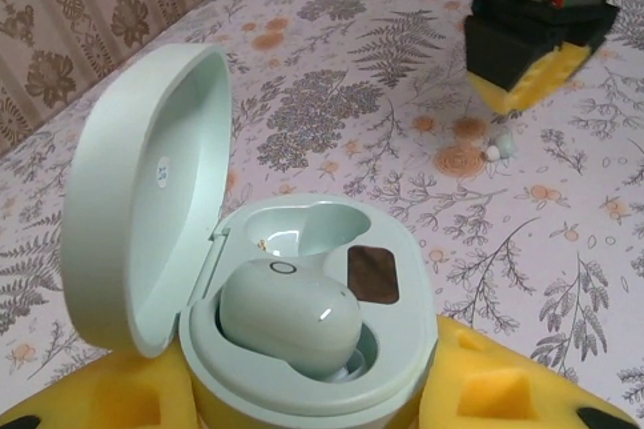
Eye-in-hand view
### Going by the picture alone, is the earbud up or down from the case lid? One word. Format: JSON
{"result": "down"}

### Is the earbud under 2.8 centimeters across? Format: JSON
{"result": true}

### To reach the charging case @ [149, 252], which way would the earbud need to slide across the image, right or left? Format: JSON
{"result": "left"}

